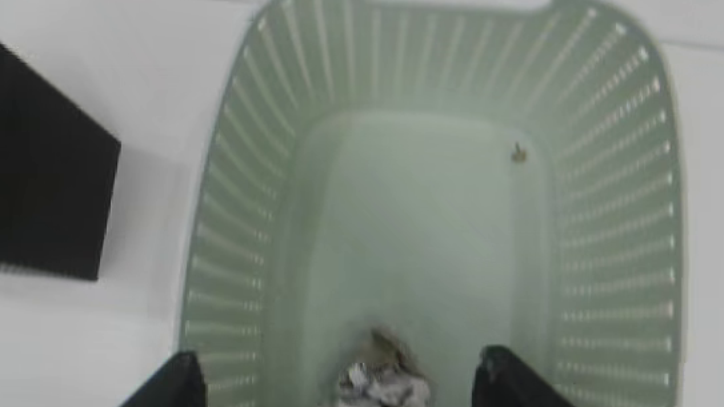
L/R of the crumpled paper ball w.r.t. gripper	Right
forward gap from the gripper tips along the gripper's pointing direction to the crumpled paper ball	0.126 m
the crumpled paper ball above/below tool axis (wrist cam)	0.111 m down
